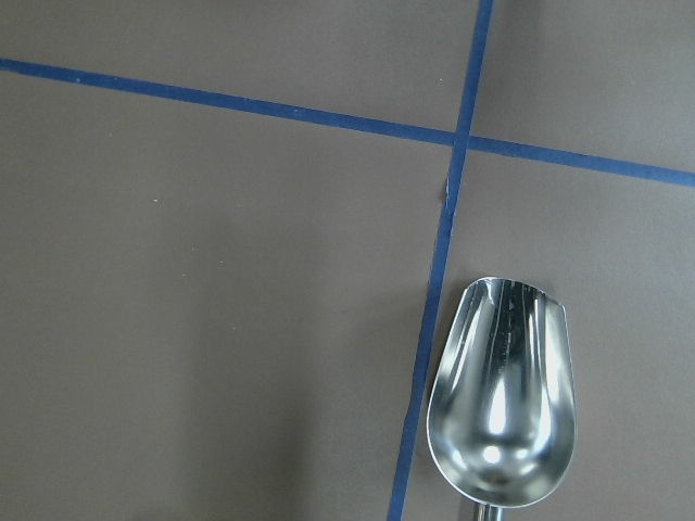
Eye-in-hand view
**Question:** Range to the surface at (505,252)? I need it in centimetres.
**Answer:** Its depth is about 36.5cm.

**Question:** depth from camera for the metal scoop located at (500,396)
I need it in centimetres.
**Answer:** Around 34.7cm.

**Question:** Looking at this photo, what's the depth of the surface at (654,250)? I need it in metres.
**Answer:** The camera is 0.363m from the surface at (654,250).

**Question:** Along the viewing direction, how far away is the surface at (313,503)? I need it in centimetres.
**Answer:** Its depth is about 36.8cm.

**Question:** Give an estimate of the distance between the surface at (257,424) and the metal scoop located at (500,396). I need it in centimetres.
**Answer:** approx 17.5cm

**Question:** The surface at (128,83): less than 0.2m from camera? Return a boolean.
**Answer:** False

